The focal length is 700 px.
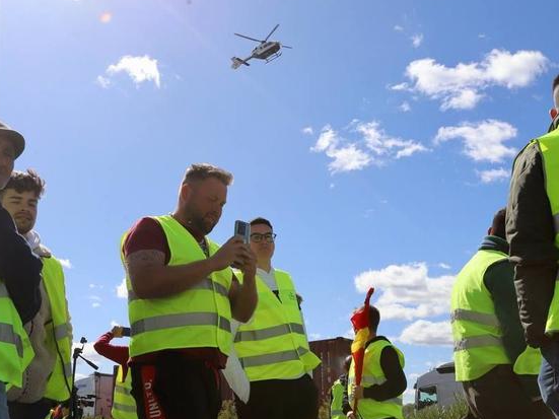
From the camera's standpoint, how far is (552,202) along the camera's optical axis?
295cm

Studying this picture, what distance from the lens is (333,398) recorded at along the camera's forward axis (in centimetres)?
1122

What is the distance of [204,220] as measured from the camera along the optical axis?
3990 mm

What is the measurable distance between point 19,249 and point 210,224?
1.43m

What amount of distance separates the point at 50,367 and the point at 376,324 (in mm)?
4312

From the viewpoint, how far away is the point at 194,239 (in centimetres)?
386

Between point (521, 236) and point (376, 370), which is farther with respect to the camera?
point (376, 370)

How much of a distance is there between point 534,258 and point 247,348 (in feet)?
10.1

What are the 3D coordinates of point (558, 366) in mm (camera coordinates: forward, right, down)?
(2739, 1070, 605)

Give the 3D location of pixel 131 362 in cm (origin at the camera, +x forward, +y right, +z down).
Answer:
(355, -76, 79)

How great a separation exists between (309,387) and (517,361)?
151cm

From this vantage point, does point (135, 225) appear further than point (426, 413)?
No

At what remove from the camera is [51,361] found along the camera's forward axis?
4.12 meters

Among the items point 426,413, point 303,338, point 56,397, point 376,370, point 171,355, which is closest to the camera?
point 171,355

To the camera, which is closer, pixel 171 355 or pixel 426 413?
pixel 171 355

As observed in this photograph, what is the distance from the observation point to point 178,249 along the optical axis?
3.65 meters

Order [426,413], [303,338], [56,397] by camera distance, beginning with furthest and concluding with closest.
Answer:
1. [426,413]
2. [303,338]
3. [56,397]

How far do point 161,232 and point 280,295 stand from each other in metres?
2.58

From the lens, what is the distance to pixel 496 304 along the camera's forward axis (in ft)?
15.5

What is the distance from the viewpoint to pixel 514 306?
4.64m

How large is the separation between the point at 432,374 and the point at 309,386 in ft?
105

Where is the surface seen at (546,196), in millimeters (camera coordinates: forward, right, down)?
(2980, 1111, -54)

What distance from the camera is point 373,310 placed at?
7.74 metres
